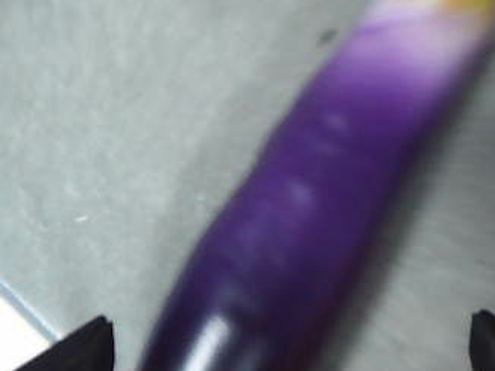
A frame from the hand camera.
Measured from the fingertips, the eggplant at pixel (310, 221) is seven centimetres away.
